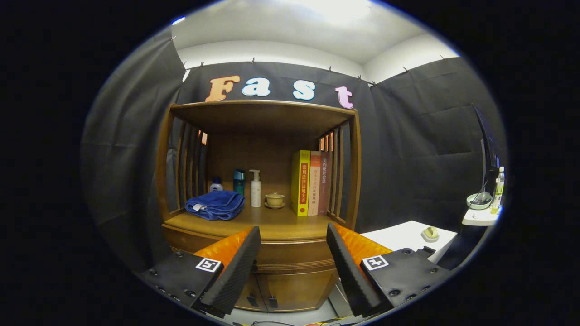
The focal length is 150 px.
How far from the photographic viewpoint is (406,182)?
98.3 cm

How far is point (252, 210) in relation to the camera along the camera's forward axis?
60.5 cm

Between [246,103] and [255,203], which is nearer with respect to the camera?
[246,103]

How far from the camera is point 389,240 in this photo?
0.45 metres

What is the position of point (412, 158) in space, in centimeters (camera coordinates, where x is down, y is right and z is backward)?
(-9.7, 97.6, -93.9)

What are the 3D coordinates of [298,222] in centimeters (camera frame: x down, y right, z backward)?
(21.2, 1.5, -47.6)

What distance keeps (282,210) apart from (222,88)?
45.04 inches

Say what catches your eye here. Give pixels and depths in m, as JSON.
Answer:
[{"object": "closed drawer", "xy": [295, 259], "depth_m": 0.351}]

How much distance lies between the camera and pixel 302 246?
0.35 m

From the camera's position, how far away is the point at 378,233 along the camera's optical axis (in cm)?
53.4

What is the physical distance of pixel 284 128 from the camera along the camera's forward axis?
0.64 m

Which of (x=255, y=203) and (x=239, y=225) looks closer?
(x=239, y=225)

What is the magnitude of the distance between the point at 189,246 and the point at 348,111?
70.9 centimetres

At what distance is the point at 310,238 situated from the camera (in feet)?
1.18

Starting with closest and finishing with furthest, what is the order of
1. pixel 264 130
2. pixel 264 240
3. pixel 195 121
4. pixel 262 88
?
pixel 264 240 < pixel 195 121 < pixel 264 130 < pixel 262 88

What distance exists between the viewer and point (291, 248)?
345 mm

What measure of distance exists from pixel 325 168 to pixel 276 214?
289 mm

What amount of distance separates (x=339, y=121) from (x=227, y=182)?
0.63m
